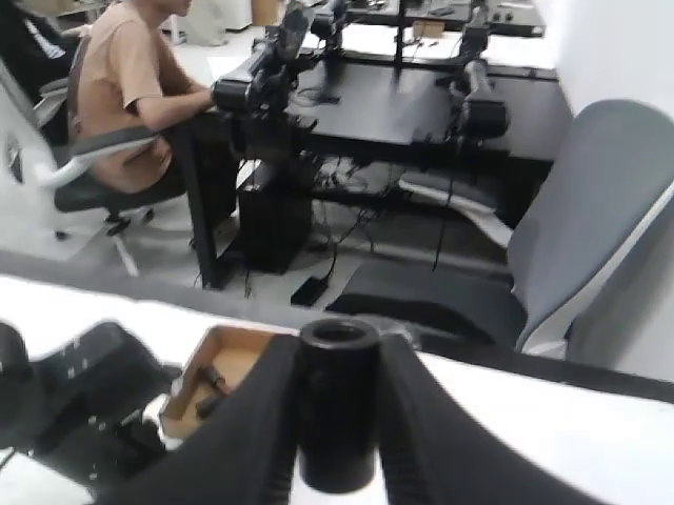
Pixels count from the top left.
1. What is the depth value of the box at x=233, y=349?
71.5 centimetres.
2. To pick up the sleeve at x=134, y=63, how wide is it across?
13.6 centimetres.
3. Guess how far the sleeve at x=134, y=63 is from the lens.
148.2 centimetres.
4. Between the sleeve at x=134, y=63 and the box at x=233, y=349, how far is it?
108.7 centimetres.
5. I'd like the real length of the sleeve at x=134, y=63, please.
22.1 centimetres.
